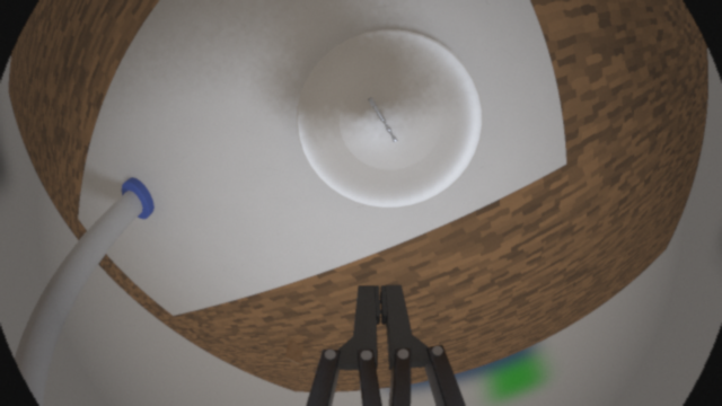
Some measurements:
[request] Is point column 228, row 240 in front of the plate at pixel column 410, row 106, as seen from the camera? (yes/no)
[reply] no
[request] Is point column 439, row 128 in front of point column 503, row 293, as seen from the camera? (yes/no)
[reply] yes
[request] Is point column 115, row 150 in front of point column 309, row 23, as seen from the camera? (yes/no)
[reply] no
[request] Is point column 588, row 205 in front of point column 273, row 43, as seen from the camera? (yes/no)
[reply] no
[request] Distance between point column 439, row 128 and the plate at pixel column 410, row 106 please
In cm, please.
[reply] Best guess: 4.5 cm.
